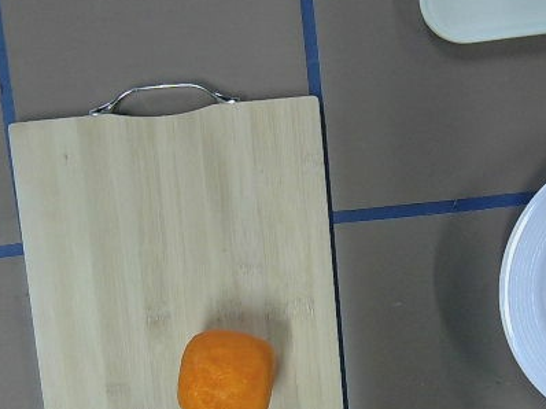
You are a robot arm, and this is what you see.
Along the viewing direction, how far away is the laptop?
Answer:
I don't see a laptop.
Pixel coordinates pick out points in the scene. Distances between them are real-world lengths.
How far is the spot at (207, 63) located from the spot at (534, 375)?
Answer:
roughly 35.0 centimetres
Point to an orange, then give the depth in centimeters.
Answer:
(227, 379), 45.8 centimetres
